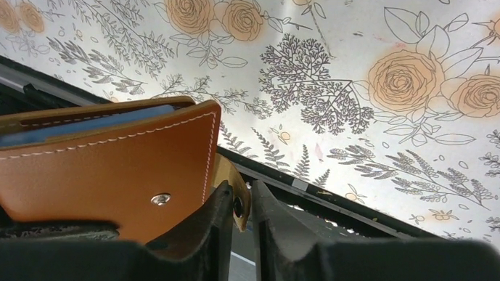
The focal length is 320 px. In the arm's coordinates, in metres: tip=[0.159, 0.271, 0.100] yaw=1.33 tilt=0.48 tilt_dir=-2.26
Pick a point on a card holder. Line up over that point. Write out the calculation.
Card holder: at (124, 173)
Spot straight below the gripper: (302, 95)
Error right in the image ≈ -0.030 m
Error up in the image ≈ 0.028 m, ignoring height (the point only appears below the landing spot because of the viewpoint)
Image right, in the arm's axes = (cos(yaw), sin(yaw)) = (cos(1.33), sin(1.33)) = (0.238, 0.971)
Image up, in the arm's axes = (-sin(yaw), cos(yaw)) = (-0.971, 0.238)
Move = error right × image right + error up × image up = -0.030 × (0.238, 0.971) + 0.028 × (-0.971, 0.238) = (-0.034, -0.022) m
Target = tip + move = (0.159, 0.271) + (-0.034, -0.022) = (0.125, 0.249) m
Distance to move = √((-0.034)² + (-0.022)²) = 0.040 m
Already lined up (within 0.02 m)? 0.040 ≥ 0.02, so no
